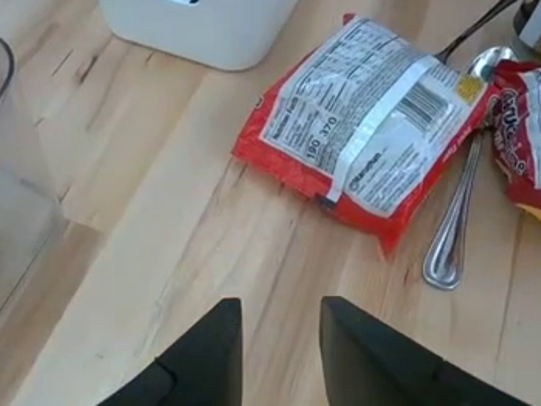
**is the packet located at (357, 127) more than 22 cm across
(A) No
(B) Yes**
A

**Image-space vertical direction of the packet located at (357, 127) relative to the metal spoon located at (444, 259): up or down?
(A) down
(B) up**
B

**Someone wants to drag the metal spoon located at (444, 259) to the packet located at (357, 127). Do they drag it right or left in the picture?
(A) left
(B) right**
A

